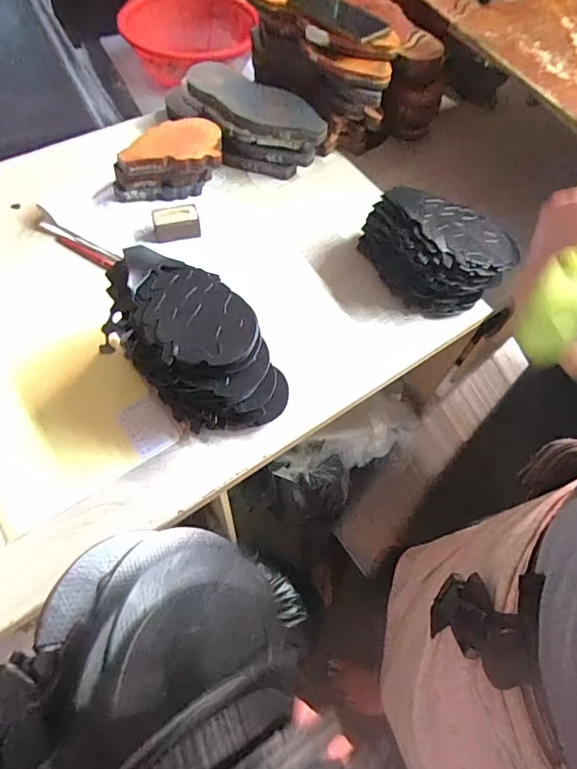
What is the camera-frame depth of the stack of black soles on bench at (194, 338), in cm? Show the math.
Opposite edges: (109, 269), (276, 419)
True size across the view: about 25.0 cm
Apparent size = sqrt((276 - 109)^2 + (419 - 269)^2) = 224 px
Focal length: about 460 px
Distance = focal length * true size / apparent size = 460 * 25.0 / 224 = 51.3 cm
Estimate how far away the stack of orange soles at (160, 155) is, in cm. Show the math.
Opposite edges: (115, 161), (221, 161)
True size across the view: about 16.6 cm
Apparent size = 221 - 115 = 106 px
Distance = focal length * true size / apparent size = 460 * 16.6 / 106 = 72.0 cm
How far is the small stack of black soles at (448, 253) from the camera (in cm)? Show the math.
Opposite edges: (380, 196), (495, 288)
True size across the view: about 20.3 cm
Apparent size = sqrt((495 - 380)^2 + (288 - 196)^2) = 147 px
Distance = focal length * true size / apparent size = 460 * 20.3 / 147 = 63.5 cm
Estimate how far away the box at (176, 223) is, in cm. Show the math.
Opposite edges: (152, 227), (199, 220)
True size across the view: about 7.0 cm
Apparent size = sqrt((199 - 152)^2 + (227 - 220)^2) = 48 px
Distance = focal length * true size / apparent size = 460 * 7.0 / 48 = 67.1 cm
